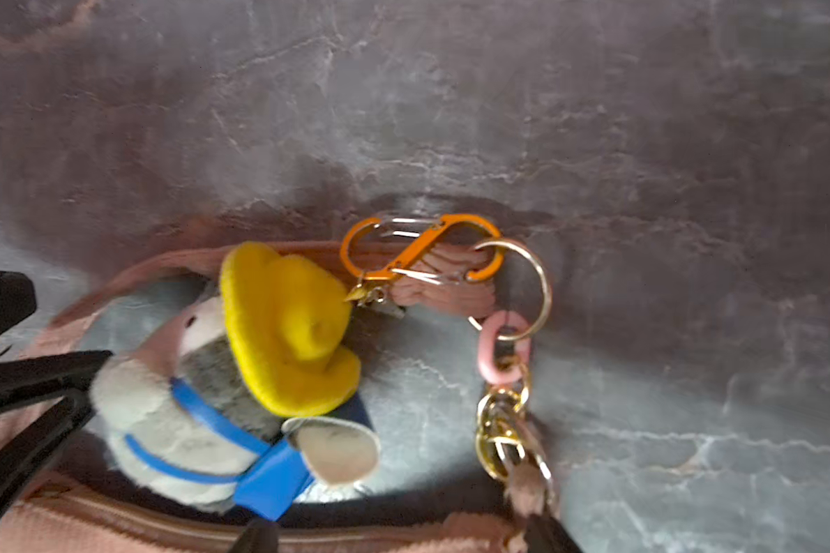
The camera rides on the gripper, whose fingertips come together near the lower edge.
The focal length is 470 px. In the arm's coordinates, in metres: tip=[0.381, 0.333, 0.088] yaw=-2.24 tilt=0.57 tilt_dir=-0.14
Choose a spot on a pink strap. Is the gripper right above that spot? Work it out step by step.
Pink strap: at (499, 376)
Where the gripper would land: (462, 439)
Offset right in the picture ≈ 0.013 m
Offset up in the picture ≈ 0.023 m
Picture right, in the arm's axes = (cos(yaw), sin(yaw)) = (cos(-2.24), sin(-2.24)) = (-0.620, -0.784)
Picture up, in the arm's axes = (-sin(yaw), cos(yaw)) = (0.784, -0.620)
Move = offset right · picture right + offset up · picture up = 0.013 · (-0.620, -0.784) + 0.023 · (0.784, -0.620) = (0.010, -0.024) m
New position = tip + move = (0.381, 0.333) + (0.010, -0.024) = (0.391, 0.309) m
Length of the move = √(0.010² + (-0.024)²) = 0.026 m
Lined up (within 0.02 m)? 0.026 ≥ 0.02, so no
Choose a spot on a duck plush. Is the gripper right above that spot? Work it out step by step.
Duck plush: at (234, 414)
Where the gripper would land: (462, 439)
Offset right in the picture ≈ -0.057 m
Offset up in the picture ≈ 0.015 m
Picture right, in the arm's axes = (cos(yaw), sin(yaw)) = (cos(-2.24), sin(-2.24)) = (-0.620, -0.784)
Picture up, in the arm's axes = (-sin(yaw), cos(yaw)) = (0.784, -0.620)
Move = offset right · picture right + offset up · picture up = -0.057 · (-0.620, -0.784) + 0.015 · (0.784, -0.620) = (0.047, 0.035) m
New position = tip + move = (0.381, 0.333) + (0.047, 0.035) = (0.428, 0.368) m
Length of the move = √(0.047² + 0.035²) = 0.059 m
Lined up (within 0.02 m)? 0.059 ≥ 0.02, so no
